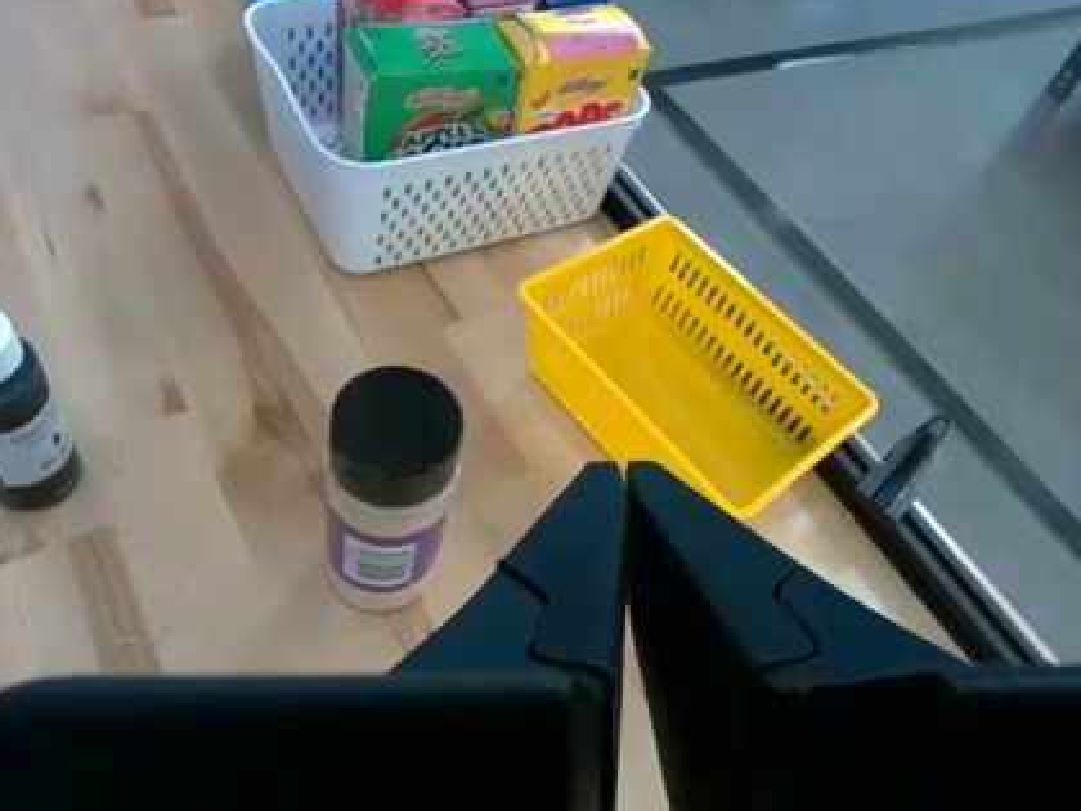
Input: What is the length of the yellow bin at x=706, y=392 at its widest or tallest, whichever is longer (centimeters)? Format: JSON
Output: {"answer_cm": 16.0}
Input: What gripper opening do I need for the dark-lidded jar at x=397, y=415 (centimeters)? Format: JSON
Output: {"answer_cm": 4.2}
